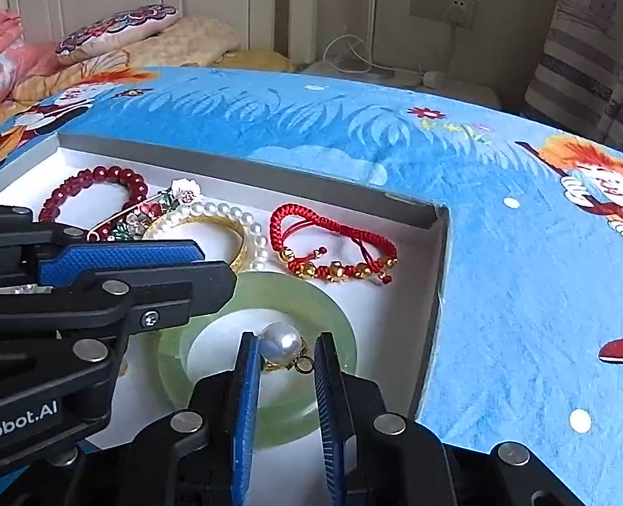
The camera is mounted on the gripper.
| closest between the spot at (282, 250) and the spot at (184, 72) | The spot at (282, 250). |
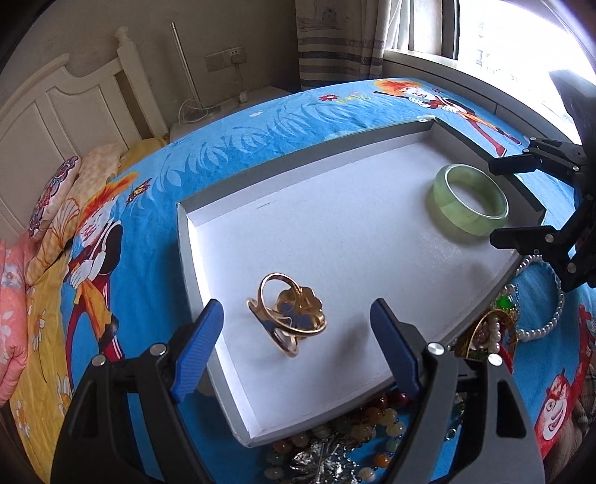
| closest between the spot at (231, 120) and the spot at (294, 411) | The spot at (294, 411). |
